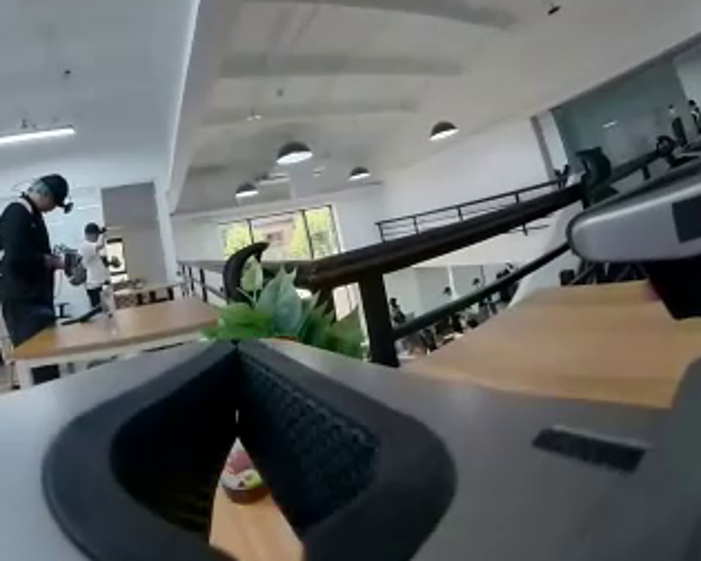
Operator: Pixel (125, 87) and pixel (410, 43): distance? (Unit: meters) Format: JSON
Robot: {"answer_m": 4.44}
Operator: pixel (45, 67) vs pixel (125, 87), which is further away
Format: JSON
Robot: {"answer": "pixel (125, 87)"}
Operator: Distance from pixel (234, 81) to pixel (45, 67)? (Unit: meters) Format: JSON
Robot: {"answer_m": 2.65}
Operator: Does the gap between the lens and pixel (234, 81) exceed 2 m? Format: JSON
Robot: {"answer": true}
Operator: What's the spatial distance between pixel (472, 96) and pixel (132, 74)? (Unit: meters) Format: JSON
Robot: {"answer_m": 5.91}
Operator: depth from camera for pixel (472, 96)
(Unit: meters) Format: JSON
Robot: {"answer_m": 5.86}
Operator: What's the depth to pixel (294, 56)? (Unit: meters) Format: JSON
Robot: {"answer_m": 4.05}
